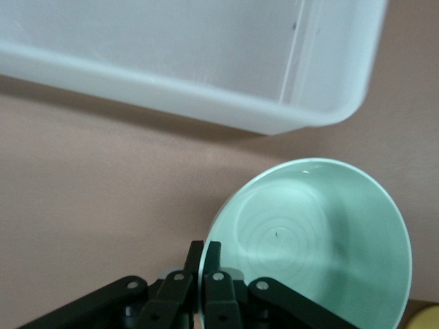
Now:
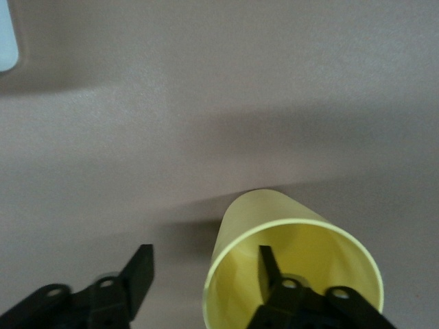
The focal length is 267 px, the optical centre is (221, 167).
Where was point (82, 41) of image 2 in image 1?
[337, 132]
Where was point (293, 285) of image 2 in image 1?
on the gripper
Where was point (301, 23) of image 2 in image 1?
out of view
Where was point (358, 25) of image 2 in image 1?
out of view
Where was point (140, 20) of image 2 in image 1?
[388, 132]
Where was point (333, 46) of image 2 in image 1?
out of view
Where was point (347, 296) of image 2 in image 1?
on the gripper
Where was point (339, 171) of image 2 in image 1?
out of view
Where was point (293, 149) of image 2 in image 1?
out of view
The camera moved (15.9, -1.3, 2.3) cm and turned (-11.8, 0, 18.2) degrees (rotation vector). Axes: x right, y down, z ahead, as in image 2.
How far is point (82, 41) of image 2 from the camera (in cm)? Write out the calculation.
Match in image 1: (337, 132)
Lens distortion: small
Without the rotation = (337, 132) rotated by (11.8, 0, -18.2) degrees = (318, 37)
Disparity in x = 318 - 82 = 236 px
Pixels from centre = 318 - 221 = 97 px
Depth = (focal length * move right - pixels from centre * move ahead) / disparity = (267 * 15.9 - 97 * 2.3) / 236 = (4245.3 - 223.1) / 236 = 4022.2 / 236 = 17.0 cm
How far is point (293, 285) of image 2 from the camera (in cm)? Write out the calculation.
Match in image 1: it moves with the camera, so can't triangulate
Depth by eye ~ 11.1 cm
